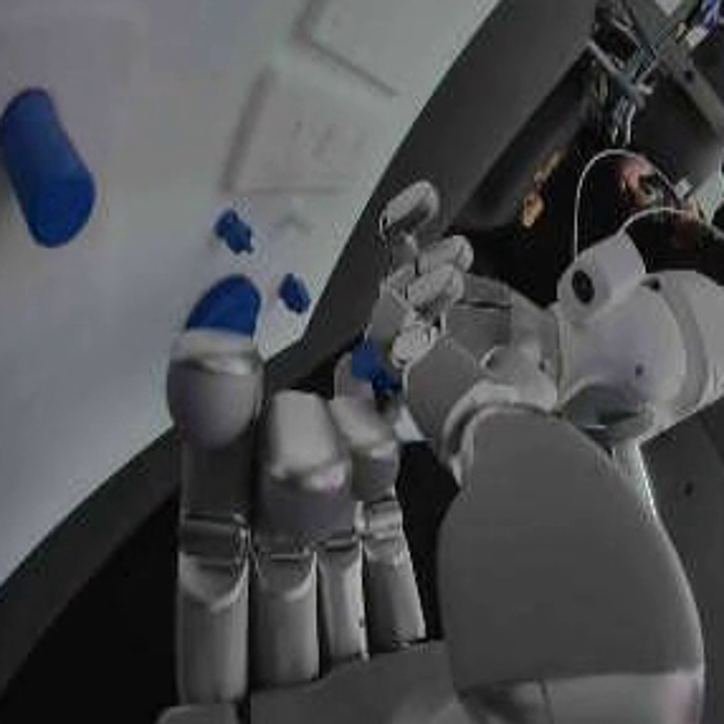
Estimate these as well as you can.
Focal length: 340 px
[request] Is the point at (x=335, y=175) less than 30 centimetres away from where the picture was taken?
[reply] yes
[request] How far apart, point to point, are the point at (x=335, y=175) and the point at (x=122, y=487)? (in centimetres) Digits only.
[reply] 24.4
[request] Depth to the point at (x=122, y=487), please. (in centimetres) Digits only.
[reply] 23.3
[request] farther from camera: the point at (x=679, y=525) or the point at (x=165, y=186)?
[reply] point at (x=679, y=525)
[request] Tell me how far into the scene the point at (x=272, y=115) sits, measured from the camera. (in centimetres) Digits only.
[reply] 14.7
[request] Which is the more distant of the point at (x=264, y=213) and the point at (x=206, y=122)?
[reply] point at (x=264, y=213)
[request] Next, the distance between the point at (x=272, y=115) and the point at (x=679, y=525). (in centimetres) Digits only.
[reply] 252.5
